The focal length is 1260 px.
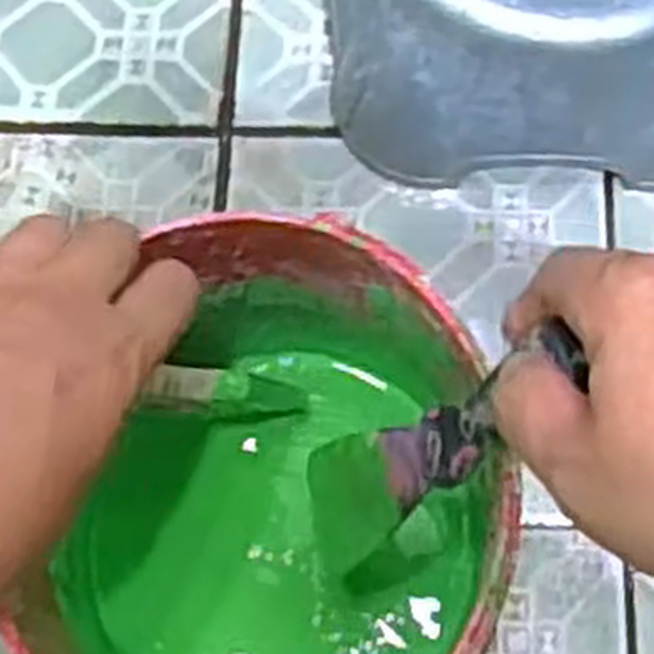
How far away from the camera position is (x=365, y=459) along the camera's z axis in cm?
46.5

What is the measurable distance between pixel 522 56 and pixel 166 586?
0.279 metres

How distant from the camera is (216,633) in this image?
22.38 inches

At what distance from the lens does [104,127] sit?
67.2 cm

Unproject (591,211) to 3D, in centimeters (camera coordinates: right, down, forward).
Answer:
(13.6, -5.9, 64.0)

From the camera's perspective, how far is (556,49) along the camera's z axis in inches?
20.92

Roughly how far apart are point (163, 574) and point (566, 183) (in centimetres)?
27.6

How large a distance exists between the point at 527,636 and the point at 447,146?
0.229 metres

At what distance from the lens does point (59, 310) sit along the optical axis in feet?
1.206

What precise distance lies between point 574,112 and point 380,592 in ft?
0.760

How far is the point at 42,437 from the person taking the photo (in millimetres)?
345

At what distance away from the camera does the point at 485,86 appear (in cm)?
56.3

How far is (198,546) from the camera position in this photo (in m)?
0.582

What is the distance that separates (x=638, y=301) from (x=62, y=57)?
1.573 feet

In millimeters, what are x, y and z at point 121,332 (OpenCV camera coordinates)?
(-58, 1, 370)

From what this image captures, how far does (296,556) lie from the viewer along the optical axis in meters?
0.580

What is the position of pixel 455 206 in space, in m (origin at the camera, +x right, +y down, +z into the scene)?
(0.066, -0.062, 0.642)

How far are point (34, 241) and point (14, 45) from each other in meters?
0.327
